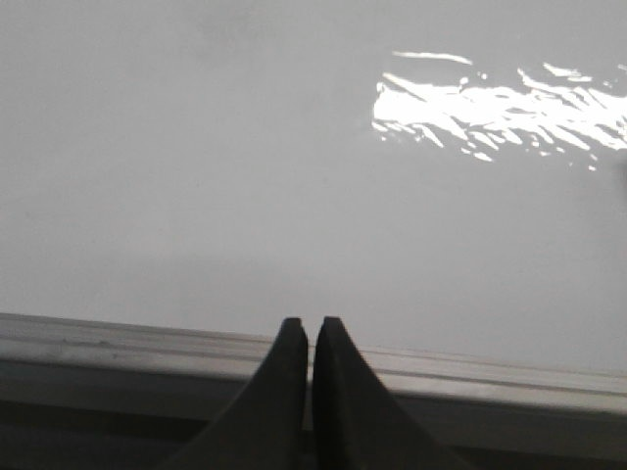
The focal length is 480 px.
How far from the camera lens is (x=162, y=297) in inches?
8.82

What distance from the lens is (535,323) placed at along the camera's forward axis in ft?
0.72

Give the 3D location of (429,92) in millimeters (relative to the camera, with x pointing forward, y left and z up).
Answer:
(243, -58, 62)

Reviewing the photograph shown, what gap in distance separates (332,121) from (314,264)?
0.235 ft

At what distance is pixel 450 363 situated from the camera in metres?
0.22

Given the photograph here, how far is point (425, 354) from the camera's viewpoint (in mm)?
219

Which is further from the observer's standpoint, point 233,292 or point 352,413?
point 233,292

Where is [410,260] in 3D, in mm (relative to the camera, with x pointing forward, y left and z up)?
(227, -45, -21)

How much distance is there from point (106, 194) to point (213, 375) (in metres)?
0.10

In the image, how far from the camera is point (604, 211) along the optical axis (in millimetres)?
231

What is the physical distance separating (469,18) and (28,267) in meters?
0.25

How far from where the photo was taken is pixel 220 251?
228mm

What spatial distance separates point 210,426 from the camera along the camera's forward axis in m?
0.07

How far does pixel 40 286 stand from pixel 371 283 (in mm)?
153

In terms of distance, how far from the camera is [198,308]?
22.3 cm

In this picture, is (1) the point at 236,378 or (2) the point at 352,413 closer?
(2) the point at 352,413

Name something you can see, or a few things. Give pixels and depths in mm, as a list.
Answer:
- ledge (99,343): 219 mm

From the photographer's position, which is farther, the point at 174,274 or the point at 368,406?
the point at 174,274
